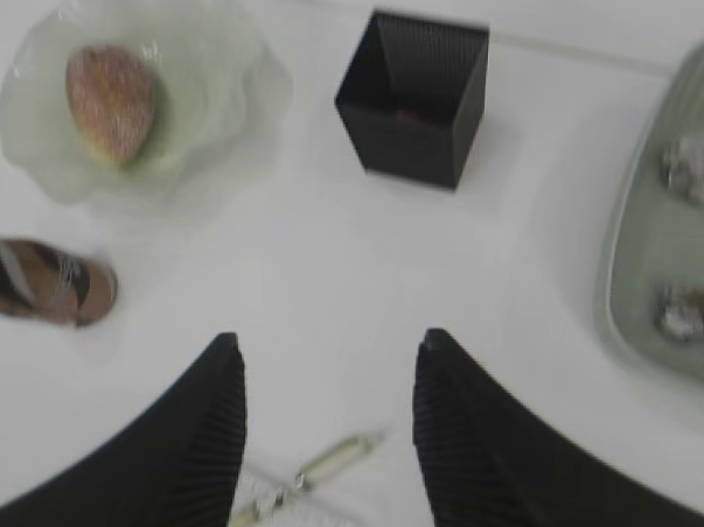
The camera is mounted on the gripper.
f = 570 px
Tell me whether the grey pen sits left of the fingers. (Y/N)
N.
Vertically, in the gripper's view, how far is the grey pen from the jaws' center line? No need to be exact.
Down: 8 inches.
what is distance of the grey pen to the camera
No need to be exact.
15 inches.
